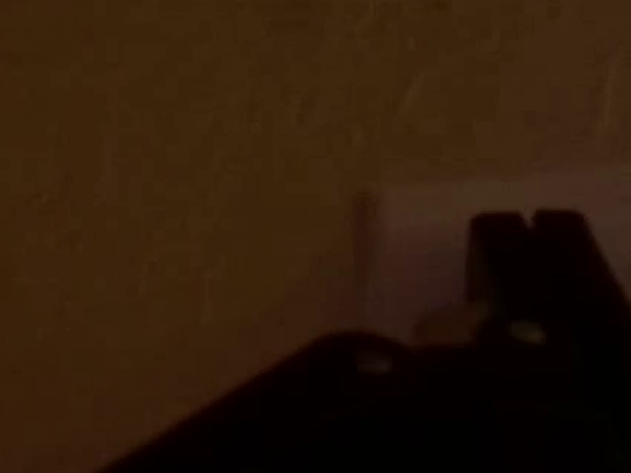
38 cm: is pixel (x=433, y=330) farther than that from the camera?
no
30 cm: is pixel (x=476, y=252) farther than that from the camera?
no
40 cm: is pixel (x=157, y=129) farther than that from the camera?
no
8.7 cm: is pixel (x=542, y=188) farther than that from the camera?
yes
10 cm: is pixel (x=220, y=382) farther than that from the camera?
yes
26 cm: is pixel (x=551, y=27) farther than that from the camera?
no
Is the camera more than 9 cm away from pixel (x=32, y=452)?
yes
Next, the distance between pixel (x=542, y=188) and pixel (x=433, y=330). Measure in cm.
3.4
